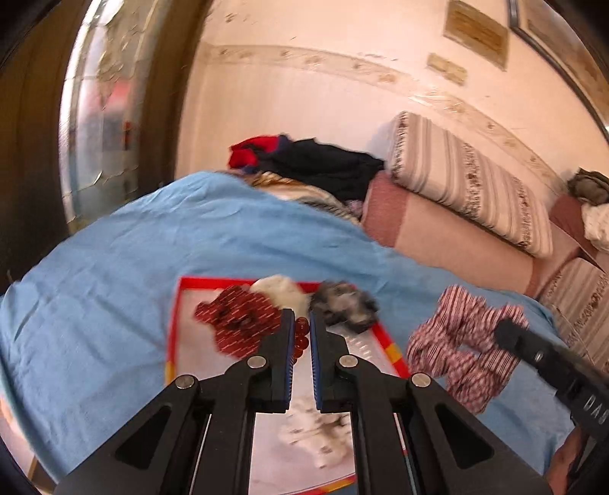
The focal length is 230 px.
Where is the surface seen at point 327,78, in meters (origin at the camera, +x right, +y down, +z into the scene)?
(0.092, -0.675, 0.706)

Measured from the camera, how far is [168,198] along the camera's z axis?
49.1cm

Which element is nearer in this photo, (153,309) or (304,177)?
(153,309)

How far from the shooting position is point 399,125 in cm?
57.7

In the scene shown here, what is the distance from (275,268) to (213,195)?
11.00 inches

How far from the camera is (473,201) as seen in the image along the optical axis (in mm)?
521

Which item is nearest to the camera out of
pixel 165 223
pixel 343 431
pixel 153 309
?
pixel 343 431

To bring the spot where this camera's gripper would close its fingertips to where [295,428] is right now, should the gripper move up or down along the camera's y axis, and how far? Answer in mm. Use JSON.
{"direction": "down", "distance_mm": 111}

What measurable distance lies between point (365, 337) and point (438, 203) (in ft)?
1.65

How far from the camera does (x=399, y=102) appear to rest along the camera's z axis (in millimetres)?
690

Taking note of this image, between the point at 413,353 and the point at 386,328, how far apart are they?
215 mm

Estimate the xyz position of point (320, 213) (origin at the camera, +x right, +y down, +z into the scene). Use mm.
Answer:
(45, -109, 607)

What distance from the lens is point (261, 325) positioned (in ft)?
0.69

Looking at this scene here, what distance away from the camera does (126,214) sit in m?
0.38

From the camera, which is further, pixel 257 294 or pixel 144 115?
pixel 144 115

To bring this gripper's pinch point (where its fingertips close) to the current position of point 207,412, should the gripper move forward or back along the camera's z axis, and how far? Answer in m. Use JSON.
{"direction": "back", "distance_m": 0.069}

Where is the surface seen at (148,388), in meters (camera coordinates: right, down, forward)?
(-0.151, 0.131, 0.163)

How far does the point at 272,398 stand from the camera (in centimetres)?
6.6

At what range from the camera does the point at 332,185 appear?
68.9cm

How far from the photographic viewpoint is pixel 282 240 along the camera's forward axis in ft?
1.57

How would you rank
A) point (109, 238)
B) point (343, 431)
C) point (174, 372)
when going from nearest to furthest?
point (343, 431) < point (174, 372) < point (109, 238)

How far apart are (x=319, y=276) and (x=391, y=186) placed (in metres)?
0.41

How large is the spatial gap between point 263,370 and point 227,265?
0.31m

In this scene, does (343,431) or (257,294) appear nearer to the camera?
(343,431)

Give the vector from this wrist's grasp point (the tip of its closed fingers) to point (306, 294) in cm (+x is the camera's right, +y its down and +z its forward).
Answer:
(0.5, 2.2, 19.8)

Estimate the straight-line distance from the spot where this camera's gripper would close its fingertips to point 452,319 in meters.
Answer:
0.10

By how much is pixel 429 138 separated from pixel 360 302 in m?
0.59
